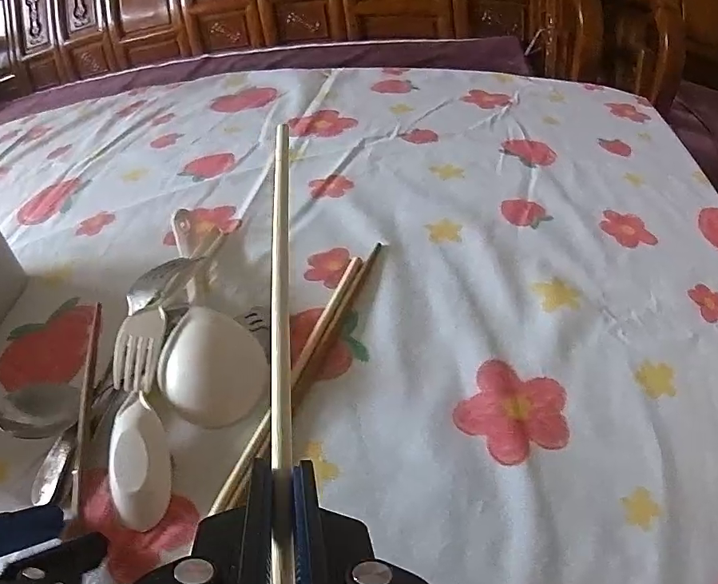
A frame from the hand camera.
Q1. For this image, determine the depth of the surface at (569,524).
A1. ~17.2 cm

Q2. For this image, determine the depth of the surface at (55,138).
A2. ~55.3 cm

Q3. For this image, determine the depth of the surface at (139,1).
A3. ~114.7 cm

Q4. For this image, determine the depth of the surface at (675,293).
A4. ~26.5 cm

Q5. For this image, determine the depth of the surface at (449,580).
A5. ~16.0 cm

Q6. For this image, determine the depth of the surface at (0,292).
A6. ~28.4 cm

